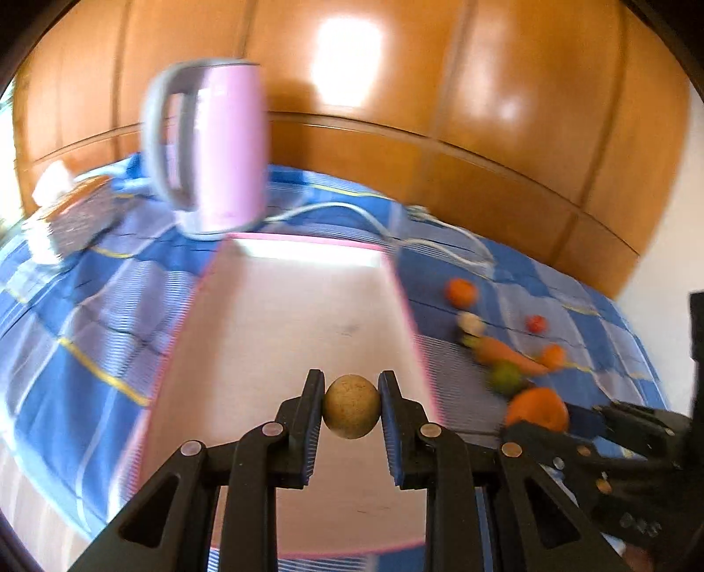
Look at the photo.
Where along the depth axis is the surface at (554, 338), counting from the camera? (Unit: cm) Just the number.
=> 31.6
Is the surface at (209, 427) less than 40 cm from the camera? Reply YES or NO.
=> YES
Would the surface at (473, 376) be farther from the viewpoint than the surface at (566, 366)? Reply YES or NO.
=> NO
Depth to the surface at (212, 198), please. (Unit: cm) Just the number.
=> 28.3
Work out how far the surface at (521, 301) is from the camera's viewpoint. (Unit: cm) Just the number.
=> 36.3
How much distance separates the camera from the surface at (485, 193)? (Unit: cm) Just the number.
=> 45.8
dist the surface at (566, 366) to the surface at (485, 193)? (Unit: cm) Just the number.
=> 35.9
